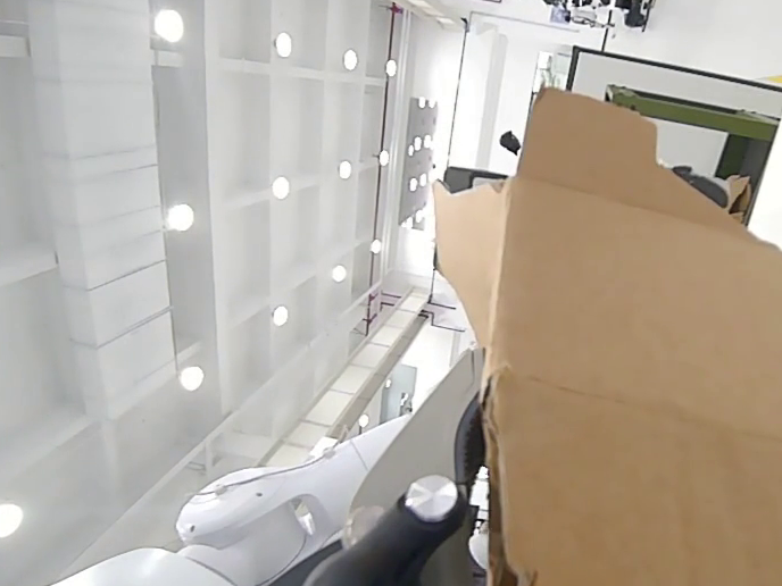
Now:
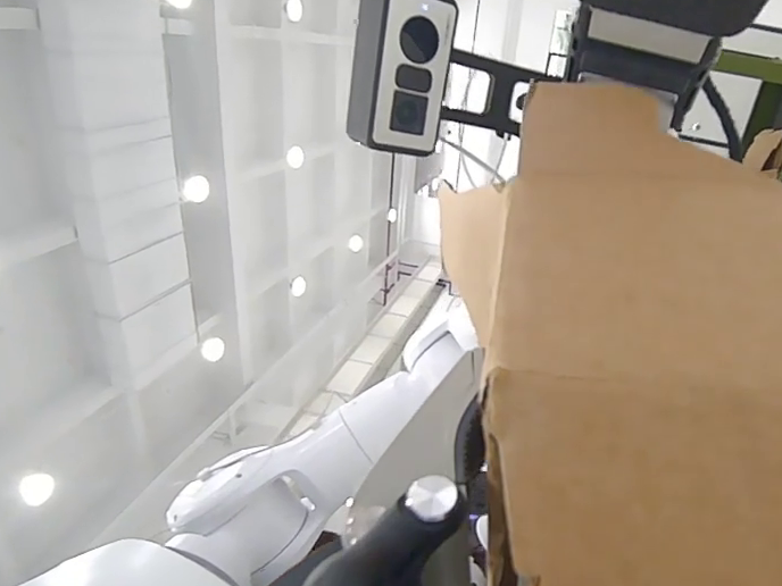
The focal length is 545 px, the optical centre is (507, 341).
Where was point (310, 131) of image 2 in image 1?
[296, 162]
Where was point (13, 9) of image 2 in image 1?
[3, 37]
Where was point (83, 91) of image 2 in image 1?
[70, 119]
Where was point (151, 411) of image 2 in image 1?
[125, 440]
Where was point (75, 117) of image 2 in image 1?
[61, 144]
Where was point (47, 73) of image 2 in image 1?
[35, 100]
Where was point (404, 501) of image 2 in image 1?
on the gripper
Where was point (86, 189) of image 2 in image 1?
[69, 215]
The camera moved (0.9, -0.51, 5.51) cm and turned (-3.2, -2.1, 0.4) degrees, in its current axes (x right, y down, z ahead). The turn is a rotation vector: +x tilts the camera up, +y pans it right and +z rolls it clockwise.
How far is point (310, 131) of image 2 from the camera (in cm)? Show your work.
In image 1: (296, 162)
Lens distortion: small
Without the rotation = (296, 162) rotated by (3.2, 2.1, -0.4) degrees = (313, 132)
Disparity in x = 313 - 310 = 3 px, too small to triangulate
Depth ~ 596.2 cm
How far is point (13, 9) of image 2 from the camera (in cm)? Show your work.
In image 1: (3, 37)
Lens distortion: too large to triangulate
Depth ~ 332.3 cm
